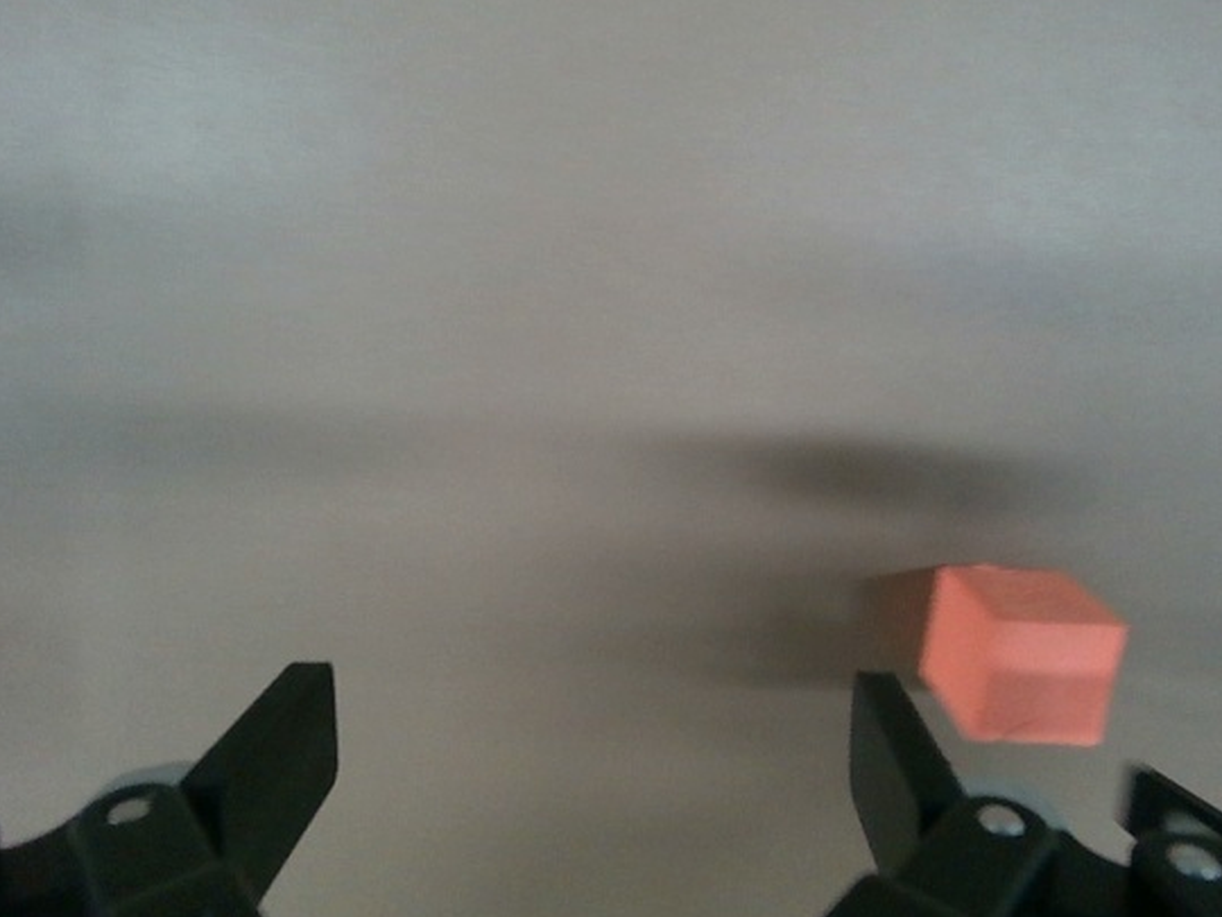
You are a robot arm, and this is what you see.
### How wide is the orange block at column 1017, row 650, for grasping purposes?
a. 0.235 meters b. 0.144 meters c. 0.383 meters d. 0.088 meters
d.

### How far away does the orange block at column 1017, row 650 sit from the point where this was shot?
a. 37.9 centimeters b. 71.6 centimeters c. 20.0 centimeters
a.

